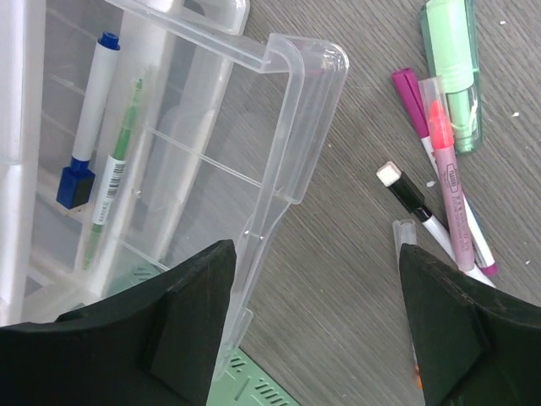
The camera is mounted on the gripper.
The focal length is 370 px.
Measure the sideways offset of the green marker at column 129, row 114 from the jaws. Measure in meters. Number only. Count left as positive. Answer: 0.140
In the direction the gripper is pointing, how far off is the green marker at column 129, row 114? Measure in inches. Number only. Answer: 5.6
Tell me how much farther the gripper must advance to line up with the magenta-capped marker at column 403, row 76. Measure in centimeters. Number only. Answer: 10.6
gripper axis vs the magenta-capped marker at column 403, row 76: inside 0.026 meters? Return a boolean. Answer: False
